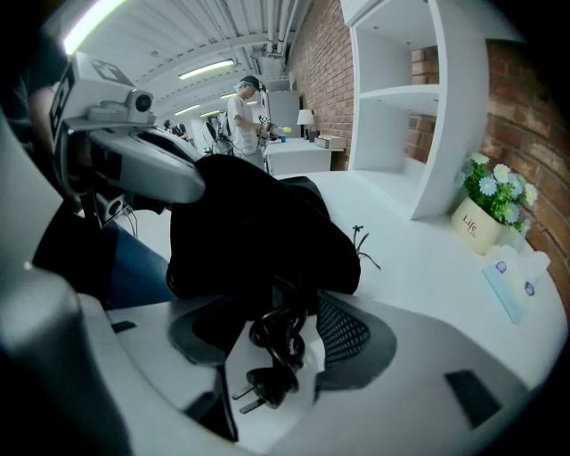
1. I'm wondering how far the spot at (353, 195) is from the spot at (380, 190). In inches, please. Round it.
~4in
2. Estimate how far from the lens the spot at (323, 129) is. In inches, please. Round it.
~50in
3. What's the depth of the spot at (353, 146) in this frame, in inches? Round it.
~15in
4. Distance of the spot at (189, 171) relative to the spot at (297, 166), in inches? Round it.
~41in
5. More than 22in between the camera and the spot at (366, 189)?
nope
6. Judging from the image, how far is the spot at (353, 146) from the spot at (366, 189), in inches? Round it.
~7in
